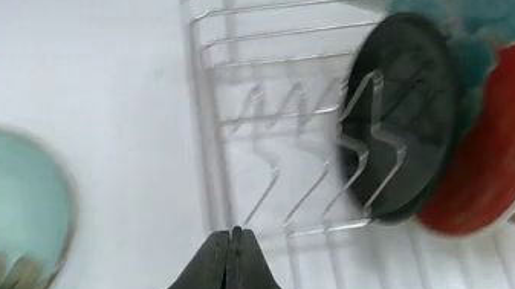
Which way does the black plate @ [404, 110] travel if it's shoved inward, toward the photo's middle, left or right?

left

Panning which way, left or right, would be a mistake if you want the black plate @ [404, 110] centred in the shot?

left

